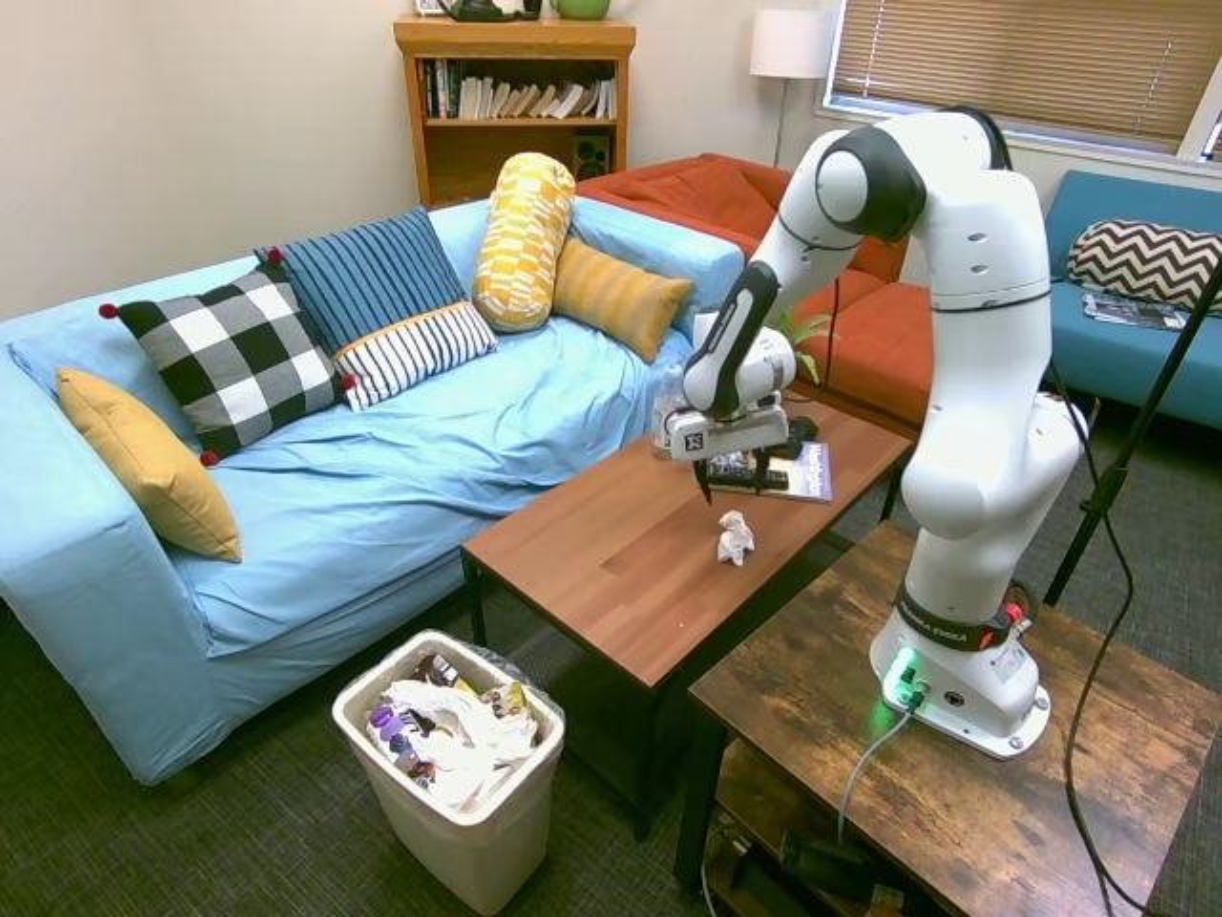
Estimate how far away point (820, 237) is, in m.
0.892
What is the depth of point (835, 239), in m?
0.893
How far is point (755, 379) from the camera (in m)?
1.083
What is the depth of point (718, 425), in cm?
124.3
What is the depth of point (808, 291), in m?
0.958
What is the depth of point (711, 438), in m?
1.259
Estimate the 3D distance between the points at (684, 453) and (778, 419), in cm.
16.4
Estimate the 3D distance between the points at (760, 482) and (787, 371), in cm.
26.5
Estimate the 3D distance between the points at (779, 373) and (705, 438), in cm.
19.8
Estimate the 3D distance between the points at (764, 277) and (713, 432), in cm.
36.3
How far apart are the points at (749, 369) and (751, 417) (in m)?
0.179
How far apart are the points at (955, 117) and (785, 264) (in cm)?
23.9
